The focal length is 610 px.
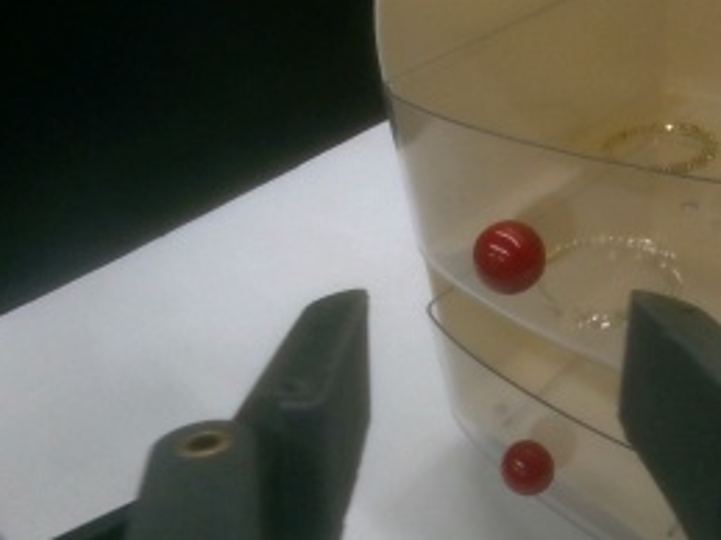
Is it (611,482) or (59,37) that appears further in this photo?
(59,37)

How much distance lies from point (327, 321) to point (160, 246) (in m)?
0.415

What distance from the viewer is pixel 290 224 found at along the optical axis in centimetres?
46.5

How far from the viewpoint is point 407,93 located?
184 mm

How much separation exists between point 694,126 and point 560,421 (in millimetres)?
168

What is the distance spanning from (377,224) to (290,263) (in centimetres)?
6.7

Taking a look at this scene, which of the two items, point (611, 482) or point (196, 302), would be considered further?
point (196, 302)

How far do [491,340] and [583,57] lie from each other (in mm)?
118

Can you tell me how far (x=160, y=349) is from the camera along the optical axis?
37.7 cm

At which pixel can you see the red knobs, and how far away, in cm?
[508, 257], 13.5 cm

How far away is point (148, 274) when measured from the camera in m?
0.449

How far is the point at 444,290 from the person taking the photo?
21.4 centimetres

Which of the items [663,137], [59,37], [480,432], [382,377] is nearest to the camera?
[480,432]

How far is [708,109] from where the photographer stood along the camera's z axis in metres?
0.257

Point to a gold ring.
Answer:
[663, 143]

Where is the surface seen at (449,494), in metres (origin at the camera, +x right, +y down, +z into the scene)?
(0.037, 0.094, 0.247)

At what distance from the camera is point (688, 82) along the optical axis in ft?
0.846

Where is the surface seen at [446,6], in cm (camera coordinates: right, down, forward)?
(2.6, -7.7, 17.7)

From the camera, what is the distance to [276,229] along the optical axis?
46.1cm
